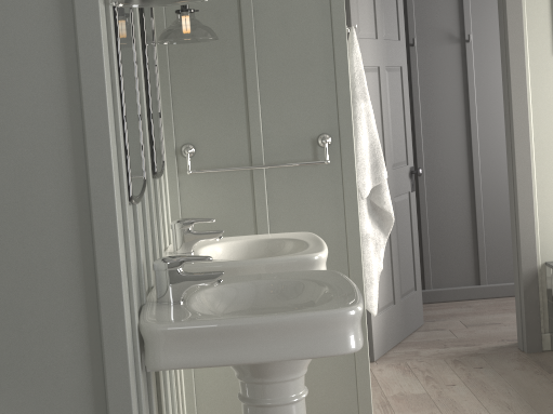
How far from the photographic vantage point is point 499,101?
20.3ft

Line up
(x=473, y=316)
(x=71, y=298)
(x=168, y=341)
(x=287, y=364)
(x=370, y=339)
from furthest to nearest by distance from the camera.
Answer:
1. (x=473, y=316)
2. (x=370, y=339)
3. (x=287, y=364)
4. (x=168, y=341)
5. (x=71, y=298)

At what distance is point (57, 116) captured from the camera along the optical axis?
201 cm

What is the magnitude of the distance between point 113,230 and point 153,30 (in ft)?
5.02

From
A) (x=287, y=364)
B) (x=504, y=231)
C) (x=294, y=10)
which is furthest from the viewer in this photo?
(x=504, y=231)

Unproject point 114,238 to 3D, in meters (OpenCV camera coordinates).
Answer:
(-0.35, 0.07, 2.03)

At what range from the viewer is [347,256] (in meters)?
3.87

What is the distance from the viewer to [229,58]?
148 inches

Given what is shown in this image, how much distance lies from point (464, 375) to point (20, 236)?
3.12 metres

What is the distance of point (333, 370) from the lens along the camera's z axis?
3.92 m

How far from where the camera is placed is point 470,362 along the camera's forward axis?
490cm

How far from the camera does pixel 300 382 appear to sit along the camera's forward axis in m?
2.48

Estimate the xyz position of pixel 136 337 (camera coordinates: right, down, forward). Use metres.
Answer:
(-0.32, 0.30, 2.23)

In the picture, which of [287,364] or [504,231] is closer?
[287,364]

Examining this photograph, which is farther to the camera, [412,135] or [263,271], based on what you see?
[412,135]

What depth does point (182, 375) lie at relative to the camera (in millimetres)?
3729

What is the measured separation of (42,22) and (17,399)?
0.81 m

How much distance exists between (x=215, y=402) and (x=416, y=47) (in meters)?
3.07

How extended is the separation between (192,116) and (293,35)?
516 millimetres

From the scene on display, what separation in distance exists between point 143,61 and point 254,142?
0.80 metres

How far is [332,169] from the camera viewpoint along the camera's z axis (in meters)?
3.83

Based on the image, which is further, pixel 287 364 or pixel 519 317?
pixel 519 317

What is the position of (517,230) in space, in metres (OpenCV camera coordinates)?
(1.24, 0.12, 4.95)
